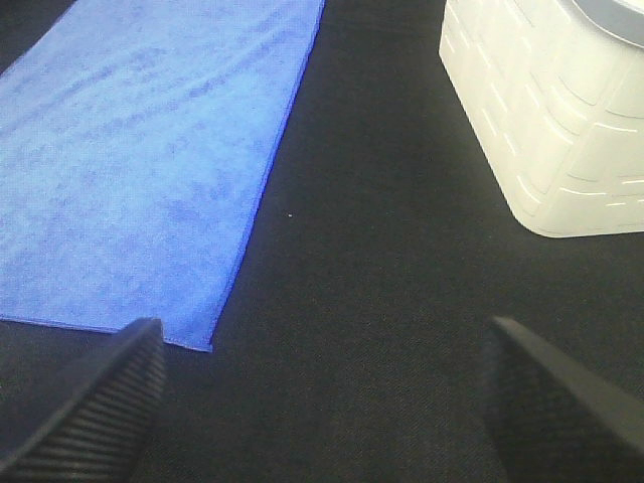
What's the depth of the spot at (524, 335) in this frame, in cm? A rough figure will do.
11 cm.
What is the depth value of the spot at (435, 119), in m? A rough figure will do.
0.56 m.
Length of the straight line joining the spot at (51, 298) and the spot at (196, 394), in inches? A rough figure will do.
6 in.
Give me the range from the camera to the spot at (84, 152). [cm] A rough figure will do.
51 cm.
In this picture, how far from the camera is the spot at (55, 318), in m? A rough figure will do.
0.39 m.
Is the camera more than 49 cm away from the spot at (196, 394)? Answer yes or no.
No.
